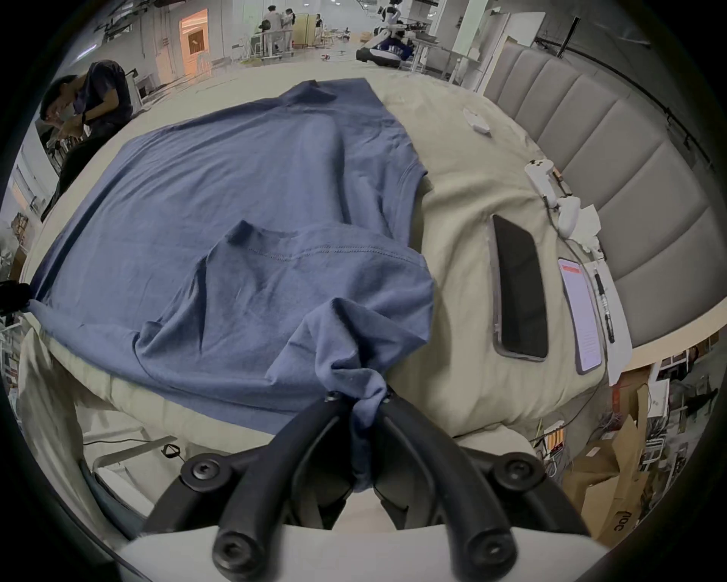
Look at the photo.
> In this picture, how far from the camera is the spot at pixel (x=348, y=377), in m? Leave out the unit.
0.090
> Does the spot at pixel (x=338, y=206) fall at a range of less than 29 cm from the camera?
Yep
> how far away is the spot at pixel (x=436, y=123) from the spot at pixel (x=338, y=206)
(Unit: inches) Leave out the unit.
12.7
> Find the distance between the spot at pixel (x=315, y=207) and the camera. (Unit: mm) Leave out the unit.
182
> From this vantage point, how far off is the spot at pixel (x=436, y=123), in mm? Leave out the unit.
316
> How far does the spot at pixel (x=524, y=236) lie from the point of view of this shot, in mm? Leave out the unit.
216
